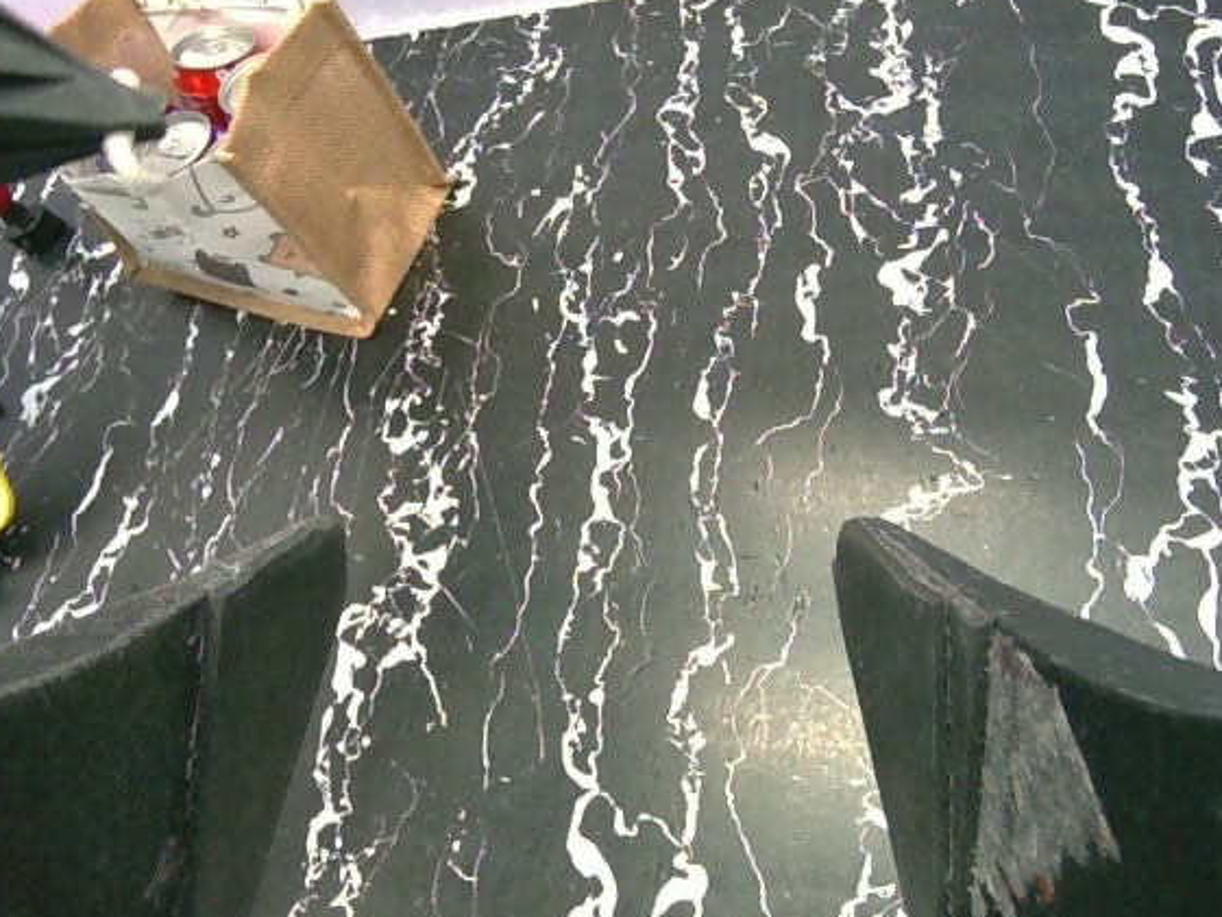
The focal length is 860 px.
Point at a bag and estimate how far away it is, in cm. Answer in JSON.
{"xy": [299, 225], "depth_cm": 48.7}
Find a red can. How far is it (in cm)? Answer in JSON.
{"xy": [208, 55], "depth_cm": 53.0}
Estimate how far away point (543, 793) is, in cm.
39.7
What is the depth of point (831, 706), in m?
0.383
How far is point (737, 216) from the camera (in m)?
0.527
